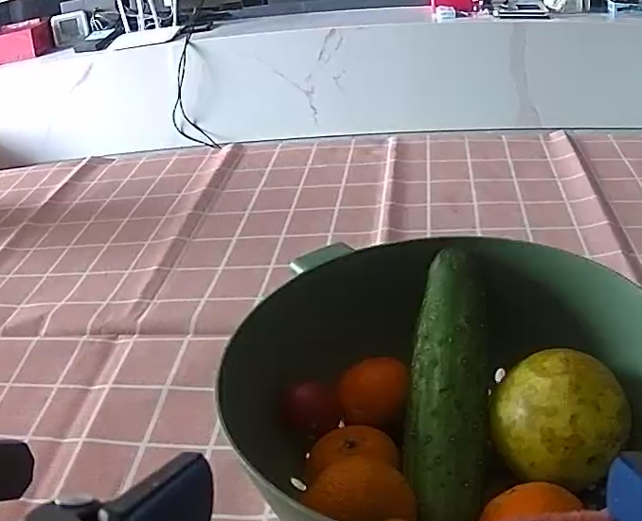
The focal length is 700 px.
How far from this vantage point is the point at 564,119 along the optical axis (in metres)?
1.811

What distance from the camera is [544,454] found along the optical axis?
27.3 centimetres

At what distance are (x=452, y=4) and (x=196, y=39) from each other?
0.694 meters

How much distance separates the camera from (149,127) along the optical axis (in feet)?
6.381

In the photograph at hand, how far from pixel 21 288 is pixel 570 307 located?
418 millimetres

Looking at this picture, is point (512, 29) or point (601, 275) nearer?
point (601, 275)

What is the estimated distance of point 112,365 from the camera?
0.435 meters

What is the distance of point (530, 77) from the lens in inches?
69.65

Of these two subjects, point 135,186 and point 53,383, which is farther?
point 135,186

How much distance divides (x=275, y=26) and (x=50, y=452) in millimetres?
1648

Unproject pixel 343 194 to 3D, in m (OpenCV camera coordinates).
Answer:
(0.019, -0.057, 0.616)

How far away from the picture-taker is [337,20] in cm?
186.1

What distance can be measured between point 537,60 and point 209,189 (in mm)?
1358

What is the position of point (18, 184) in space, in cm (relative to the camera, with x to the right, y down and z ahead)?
(-34.3, -8.7, 74.9)

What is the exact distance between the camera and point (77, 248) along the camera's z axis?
0.586 m

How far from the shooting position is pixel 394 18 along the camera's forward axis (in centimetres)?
181.0

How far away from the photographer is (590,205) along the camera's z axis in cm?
54.6

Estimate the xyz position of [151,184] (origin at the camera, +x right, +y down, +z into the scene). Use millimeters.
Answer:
(-168, -75, 687)

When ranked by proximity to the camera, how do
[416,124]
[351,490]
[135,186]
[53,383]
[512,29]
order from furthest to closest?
[416,124] → [512,29] → [135,186] → [53,383] → [351,490]

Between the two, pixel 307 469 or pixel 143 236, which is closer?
pixel 307 469

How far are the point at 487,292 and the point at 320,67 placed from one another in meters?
1.558

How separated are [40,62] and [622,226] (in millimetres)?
1857

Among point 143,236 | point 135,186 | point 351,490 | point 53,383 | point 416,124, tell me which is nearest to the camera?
point 351,490
